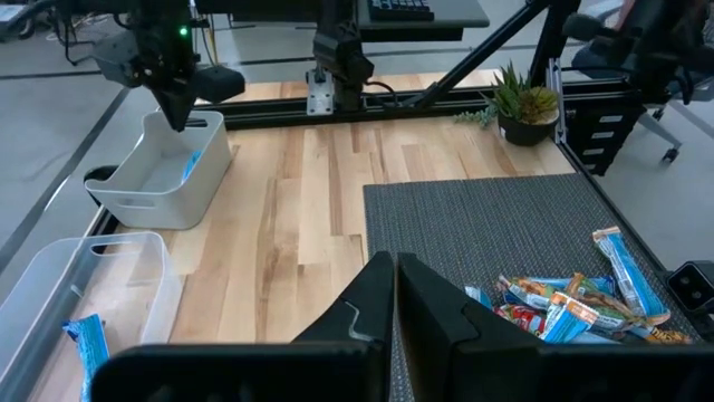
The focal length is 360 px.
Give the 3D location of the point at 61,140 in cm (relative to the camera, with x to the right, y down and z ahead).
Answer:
(-177.3, -38.3, 212.6)

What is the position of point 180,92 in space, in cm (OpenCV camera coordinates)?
(-21.8, -13.6, 43.5)

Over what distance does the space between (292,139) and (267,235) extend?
8.94 inches

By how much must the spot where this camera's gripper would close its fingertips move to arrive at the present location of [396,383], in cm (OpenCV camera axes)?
(2.8, 16.5, 26.0)

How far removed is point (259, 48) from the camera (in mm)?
2940

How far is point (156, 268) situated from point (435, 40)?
0.827 metres

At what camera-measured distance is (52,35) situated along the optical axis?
3.156 m

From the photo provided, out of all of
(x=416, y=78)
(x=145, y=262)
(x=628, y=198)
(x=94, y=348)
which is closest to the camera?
(x=94, y=348)

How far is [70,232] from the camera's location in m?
1.622

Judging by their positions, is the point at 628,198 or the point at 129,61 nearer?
the point at 129,61

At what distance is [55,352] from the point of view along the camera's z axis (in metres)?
0.395

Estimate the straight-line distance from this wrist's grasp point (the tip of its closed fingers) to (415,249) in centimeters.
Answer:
38.7

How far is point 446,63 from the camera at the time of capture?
254.5 cm

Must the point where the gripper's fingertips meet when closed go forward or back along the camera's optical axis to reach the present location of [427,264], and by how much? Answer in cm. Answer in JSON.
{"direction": "forward", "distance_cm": 36.3}

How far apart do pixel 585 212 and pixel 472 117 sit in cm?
26.9

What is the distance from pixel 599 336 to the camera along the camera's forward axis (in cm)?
36.1

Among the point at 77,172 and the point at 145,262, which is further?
the point at 77,172

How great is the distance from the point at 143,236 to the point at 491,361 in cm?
47.2

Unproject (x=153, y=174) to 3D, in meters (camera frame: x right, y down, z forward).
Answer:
(-0.349, -0.050, 0.606)

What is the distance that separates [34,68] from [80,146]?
4.324ft

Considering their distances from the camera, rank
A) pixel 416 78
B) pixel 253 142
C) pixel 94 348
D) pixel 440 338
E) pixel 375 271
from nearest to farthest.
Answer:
pixel 440 338, pixel 375 271, pixel 94 348, pixel 253 142, pixel 416 78

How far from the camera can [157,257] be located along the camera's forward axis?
1.596 feet

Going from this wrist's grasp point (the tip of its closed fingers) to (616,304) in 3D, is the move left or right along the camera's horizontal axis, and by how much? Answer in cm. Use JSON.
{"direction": "right", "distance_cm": 26.6}

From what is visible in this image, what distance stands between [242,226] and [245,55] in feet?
8.979

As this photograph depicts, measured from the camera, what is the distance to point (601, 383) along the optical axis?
0.036m

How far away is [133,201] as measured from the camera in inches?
18.77

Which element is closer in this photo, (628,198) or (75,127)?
(628,198)
